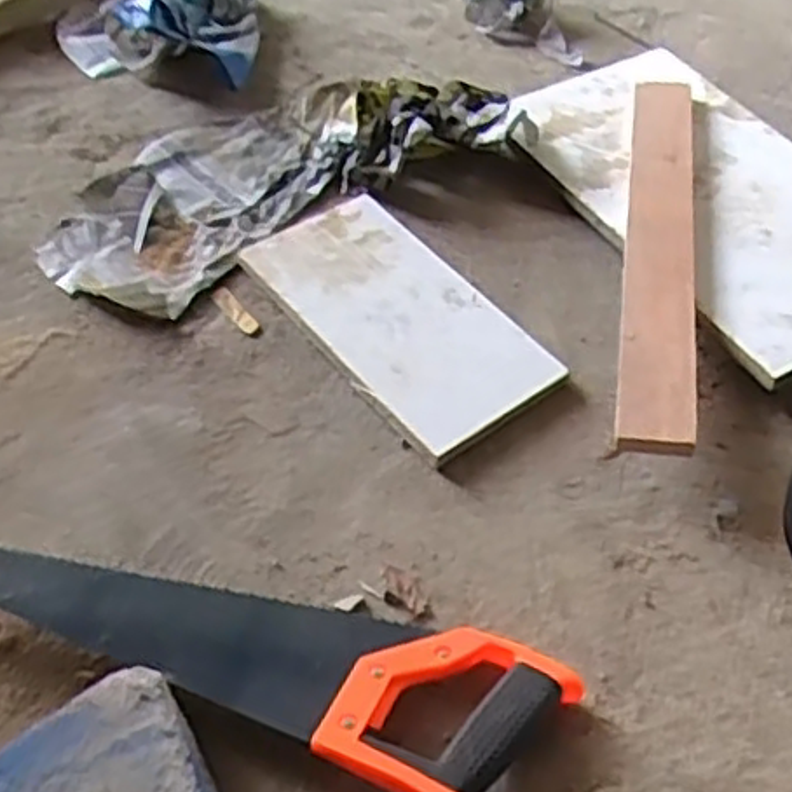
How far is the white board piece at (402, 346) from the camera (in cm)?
81.2
